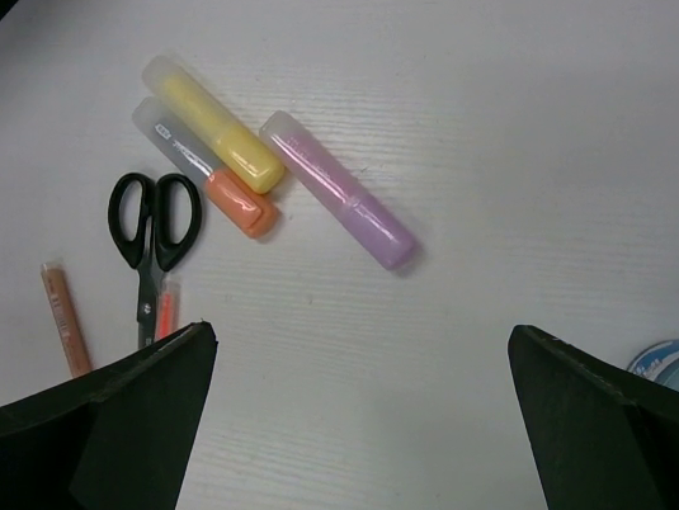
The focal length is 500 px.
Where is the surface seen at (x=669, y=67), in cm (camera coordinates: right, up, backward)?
(17.4, 9.9, -25.7)

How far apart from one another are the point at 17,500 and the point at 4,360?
0.344m

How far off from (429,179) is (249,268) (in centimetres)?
12.1

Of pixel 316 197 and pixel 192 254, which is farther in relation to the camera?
pixel 192 254

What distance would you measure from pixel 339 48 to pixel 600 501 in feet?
0.914

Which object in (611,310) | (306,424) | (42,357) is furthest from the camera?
(42,357)

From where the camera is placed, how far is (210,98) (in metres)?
0.316

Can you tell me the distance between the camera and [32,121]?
1.178 ft

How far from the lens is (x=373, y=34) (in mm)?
299

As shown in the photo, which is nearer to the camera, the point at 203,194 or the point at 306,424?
the point at 306,424

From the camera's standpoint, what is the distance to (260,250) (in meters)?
0.309

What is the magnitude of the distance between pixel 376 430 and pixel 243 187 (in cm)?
16.2

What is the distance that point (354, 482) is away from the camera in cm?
28.5

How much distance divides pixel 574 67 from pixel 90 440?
28.5cm

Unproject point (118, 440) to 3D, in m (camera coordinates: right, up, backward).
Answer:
(-0.042, -0.035, -0.094)

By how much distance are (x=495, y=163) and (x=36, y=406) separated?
248 mm

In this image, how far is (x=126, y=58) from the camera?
0.343 m

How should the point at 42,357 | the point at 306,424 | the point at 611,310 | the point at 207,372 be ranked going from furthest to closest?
the point at 42,357 → the point at 306,424 → the point at 611,310 → the point at 207,372

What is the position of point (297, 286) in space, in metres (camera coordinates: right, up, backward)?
(-0.025, -0.019, -0.301)

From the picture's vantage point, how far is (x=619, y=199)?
259 mm

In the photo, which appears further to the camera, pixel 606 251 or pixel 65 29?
pixel 65 29

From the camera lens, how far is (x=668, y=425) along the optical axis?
0.229 ft

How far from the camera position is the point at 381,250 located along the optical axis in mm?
273
